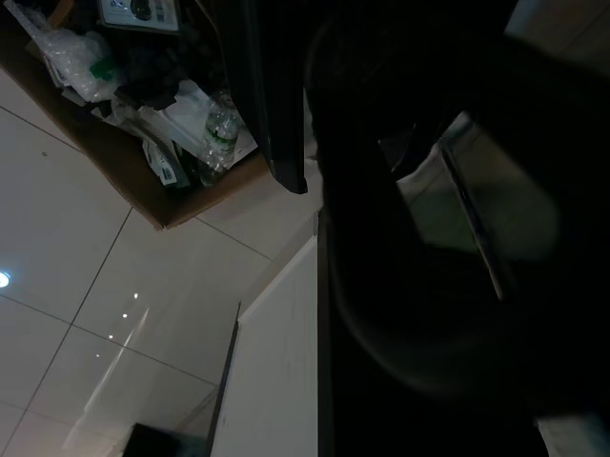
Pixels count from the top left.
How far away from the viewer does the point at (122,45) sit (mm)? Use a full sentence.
In this image, the depth of the point at (122,45) is roughly 500 millimeters.

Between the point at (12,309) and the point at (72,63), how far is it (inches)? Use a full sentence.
distance from the point at (72,63) to the point at (12,309) is roughly 30.1 inches

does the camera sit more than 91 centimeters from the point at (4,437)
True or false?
true

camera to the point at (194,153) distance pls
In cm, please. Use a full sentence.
Along the camera's viewing axis, the point at (194,153) is 64.1 centimeters out.

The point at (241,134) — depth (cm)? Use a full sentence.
The point at (241,134) sits 62.9 centimeters from the camera.

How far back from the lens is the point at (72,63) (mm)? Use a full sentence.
The z-distance from the camera to the point at (72,63) is 478 millimeters.

